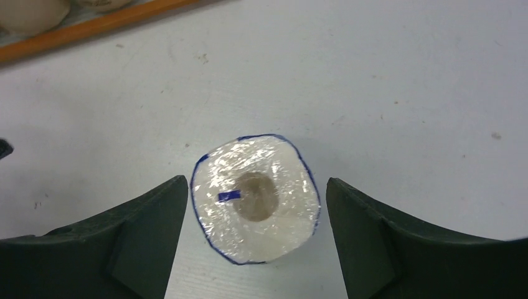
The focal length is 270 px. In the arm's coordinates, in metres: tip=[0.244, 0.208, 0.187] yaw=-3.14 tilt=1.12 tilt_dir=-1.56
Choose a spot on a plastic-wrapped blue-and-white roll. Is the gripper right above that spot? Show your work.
Plastic-wrapped blue-and-white roll: pixel (255, 198)
Spot straight below the gripper: (259, 193)
Error right in the picture ≈ -0.003 m
Error up in the picture ≈ -0.005 m
Picture right, in the arm's axes = (cos(yaw), sin(yaw)) = (cos(-3.14), sin(-3.14)) = (-1.000, -0.002)
Picture up, in the arm's axes = (-sin(yaw), cos(yaw)) = (0.002, -1.000)
Move = error right × picture right + error up × picture up = -0.003 × (-1.000, -0.002) + (-0.005) × (0.002, -1.000) = (0.003, 0.005) m
Goal = tip + move = (0.244, 0.208) + (0.003, 0.005) = (0.247, 0.213) m
Length of the move = √(0.003² + 0.005²) = 0.006 m
Lined up (within 0.02 m)? 0.006 < 0.02, so yes
